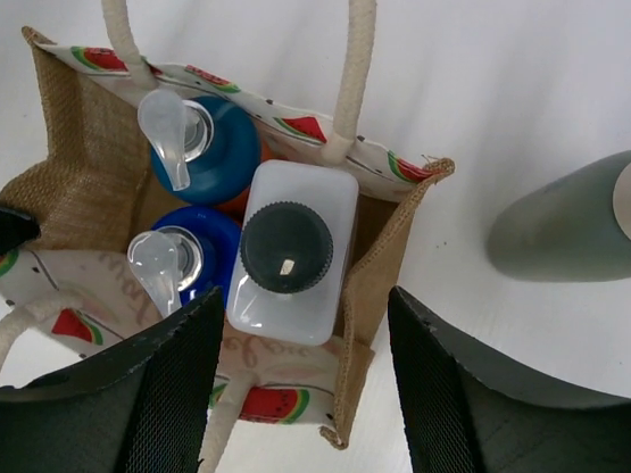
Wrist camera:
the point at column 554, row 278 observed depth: 11.0 inches
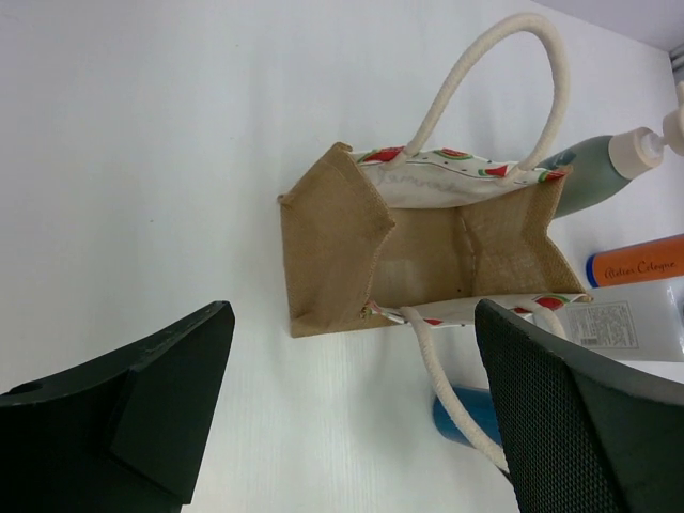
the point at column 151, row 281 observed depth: 14.1 inches
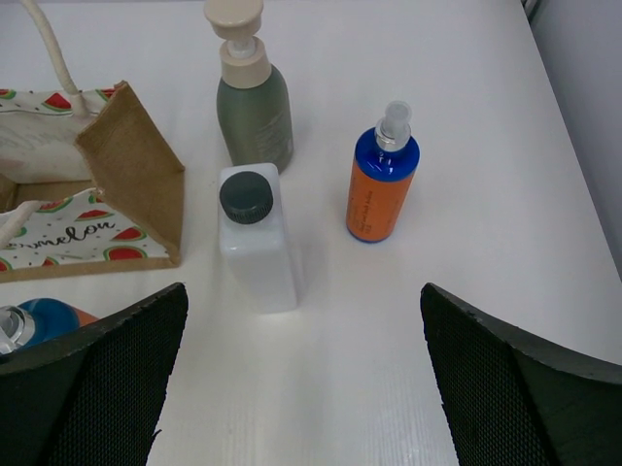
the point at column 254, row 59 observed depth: 13.1 inches
